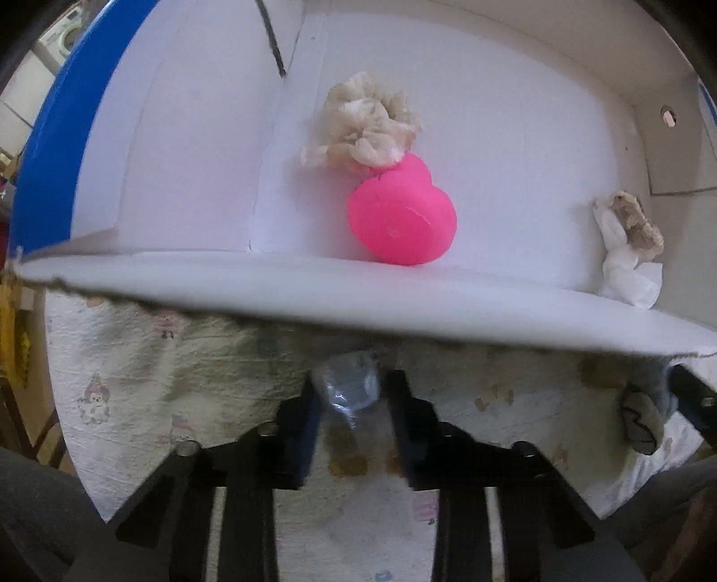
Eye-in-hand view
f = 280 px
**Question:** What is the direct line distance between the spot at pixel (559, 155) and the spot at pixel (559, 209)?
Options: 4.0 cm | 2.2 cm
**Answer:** 4.0 cm

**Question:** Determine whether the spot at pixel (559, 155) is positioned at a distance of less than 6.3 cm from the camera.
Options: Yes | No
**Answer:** No

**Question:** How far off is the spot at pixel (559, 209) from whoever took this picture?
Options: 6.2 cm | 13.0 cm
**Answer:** 13.0 cm

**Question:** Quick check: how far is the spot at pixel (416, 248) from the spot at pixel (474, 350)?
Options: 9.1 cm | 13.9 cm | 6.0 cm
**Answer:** 6.0 cm

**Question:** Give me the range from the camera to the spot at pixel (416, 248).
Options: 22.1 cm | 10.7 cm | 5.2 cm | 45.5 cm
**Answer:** 10.7 cm

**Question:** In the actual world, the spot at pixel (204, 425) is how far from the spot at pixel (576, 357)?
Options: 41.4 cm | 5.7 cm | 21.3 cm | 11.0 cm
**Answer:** 21.3 cm

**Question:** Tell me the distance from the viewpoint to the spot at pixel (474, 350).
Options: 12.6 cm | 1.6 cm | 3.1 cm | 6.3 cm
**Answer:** 12.6 cm

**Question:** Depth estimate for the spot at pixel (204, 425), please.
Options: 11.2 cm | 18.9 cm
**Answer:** 11.2 cm

